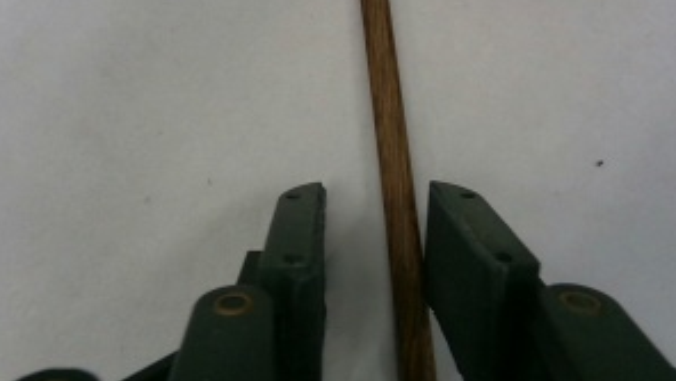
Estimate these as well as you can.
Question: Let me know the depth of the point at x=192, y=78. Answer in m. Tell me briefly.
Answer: The point at x=192, y=78 lies at roughly 0.115 meters from the camera.

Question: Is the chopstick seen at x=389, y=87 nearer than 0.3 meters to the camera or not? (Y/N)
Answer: Y

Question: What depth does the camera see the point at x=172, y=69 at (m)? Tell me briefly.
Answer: From the viewpoint of this photo, the point at x=172, y=69 is 0.115 meters away.

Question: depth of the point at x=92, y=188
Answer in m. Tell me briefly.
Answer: The point at x=92, y=188 appears at a camera distance of 0.111 meters.

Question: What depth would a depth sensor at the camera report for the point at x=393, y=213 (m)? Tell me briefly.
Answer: In this image, the depth of the point at x=393, y=213 is roughly 0.111 meters.

